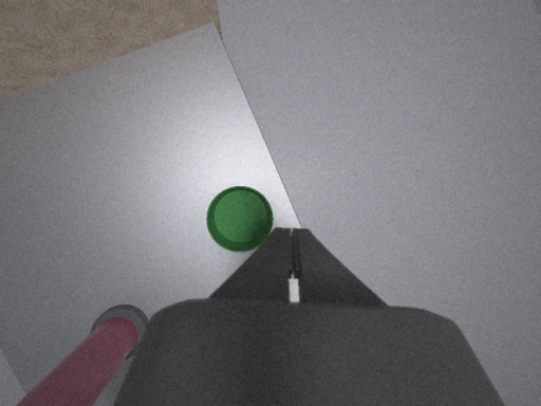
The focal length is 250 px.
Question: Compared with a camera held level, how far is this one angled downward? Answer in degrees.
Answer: 84 degrees.

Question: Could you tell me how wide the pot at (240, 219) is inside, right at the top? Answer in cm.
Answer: 10.4 cm.

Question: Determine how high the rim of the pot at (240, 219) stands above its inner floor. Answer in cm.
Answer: 5.1 cm.

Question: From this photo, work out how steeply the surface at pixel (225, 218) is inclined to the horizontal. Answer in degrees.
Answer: 0 degrees.

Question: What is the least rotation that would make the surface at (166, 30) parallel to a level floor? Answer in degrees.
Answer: 90 degrees.

